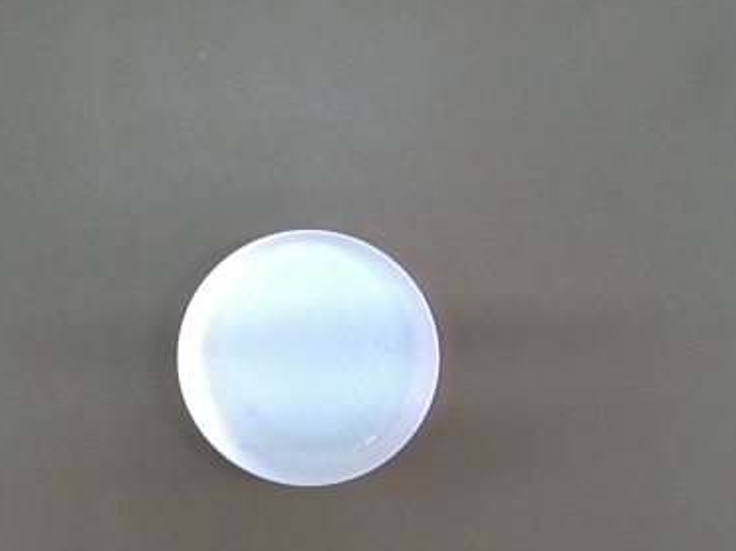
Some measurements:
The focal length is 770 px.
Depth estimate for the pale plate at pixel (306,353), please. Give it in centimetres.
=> Approximately 54.9 cm.
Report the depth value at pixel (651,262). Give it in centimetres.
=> The camera is 56.7 cm from pixel (651,262).
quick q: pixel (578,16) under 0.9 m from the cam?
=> yes
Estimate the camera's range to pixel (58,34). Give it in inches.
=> Estimated at 20.5 in.
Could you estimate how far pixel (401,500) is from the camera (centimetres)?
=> Maybe 56.9 cm.
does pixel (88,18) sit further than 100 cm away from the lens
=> no
